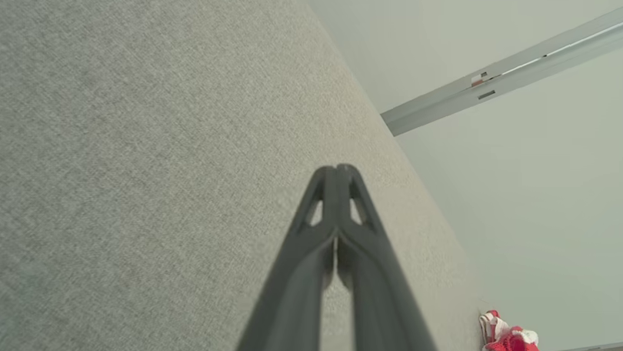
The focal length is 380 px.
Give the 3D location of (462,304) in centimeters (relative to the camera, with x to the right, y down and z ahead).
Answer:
(19.8, 16.9, 49.2)

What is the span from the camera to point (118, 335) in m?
0.162

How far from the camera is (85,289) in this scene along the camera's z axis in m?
0.156

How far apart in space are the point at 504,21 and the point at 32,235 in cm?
76.6

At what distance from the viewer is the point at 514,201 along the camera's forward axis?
36.18 inches

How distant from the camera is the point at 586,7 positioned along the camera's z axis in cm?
62.2

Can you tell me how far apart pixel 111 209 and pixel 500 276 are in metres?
1.167

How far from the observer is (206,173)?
0.703 ft

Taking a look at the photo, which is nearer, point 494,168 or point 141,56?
point 141,56

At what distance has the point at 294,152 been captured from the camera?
28.7 cm

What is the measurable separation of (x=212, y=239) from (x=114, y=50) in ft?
0.363

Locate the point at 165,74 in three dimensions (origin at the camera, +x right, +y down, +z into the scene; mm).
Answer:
(-83, -58, 211)

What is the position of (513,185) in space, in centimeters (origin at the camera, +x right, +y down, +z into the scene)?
(49.0, 2.5, 89.4)

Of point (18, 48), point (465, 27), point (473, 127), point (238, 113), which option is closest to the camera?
point (18, 48)

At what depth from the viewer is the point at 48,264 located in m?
0.148

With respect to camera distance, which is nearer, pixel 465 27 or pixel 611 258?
pixel 465 27

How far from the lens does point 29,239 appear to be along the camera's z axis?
0.475 feet

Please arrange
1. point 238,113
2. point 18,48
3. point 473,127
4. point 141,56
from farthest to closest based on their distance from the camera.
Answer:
point 473,127 > point 238,113 > point 141,56 > point 18,48

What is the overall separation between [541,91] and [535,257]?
51.0 cm

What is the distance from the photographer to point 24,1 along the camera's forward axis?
0.531 feet

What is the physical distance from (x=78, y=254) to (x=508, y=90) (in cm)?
80.5

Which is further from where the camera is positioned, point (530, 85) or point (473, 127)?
point (473, 127)

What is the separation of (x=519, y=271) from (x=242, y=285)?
3.558ft
